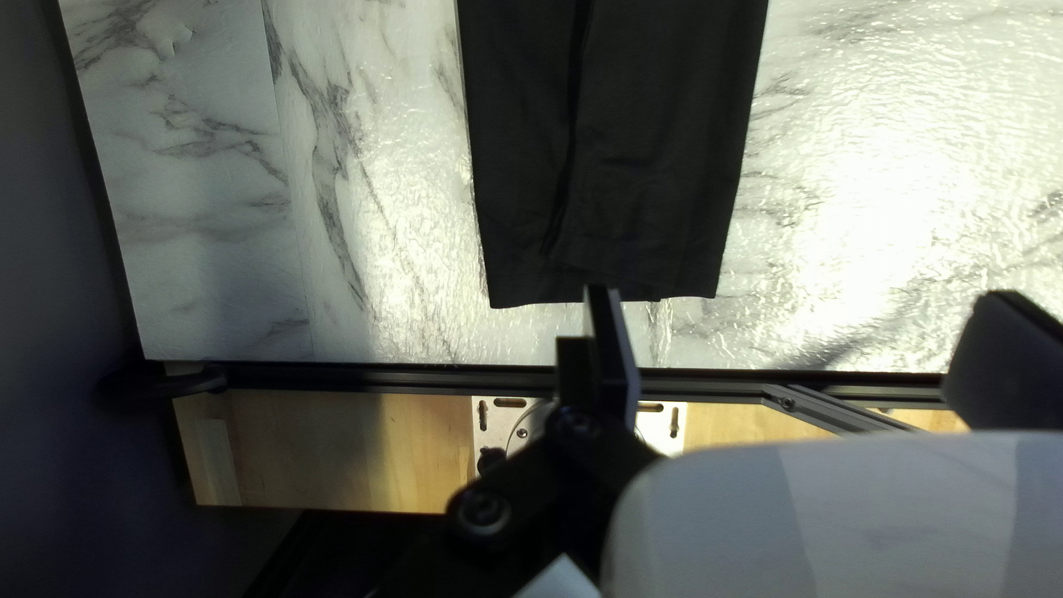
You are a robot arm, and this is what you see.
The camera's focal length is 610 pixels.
### I want to know how far the pale wooden board at x=349, y=451 is from the camera. Measure in meters.
The depth is 0.574 metres.

### longest dimension the pale wooden board at x=349, y=451
Measure in meters.
Around 0.280 metres long.

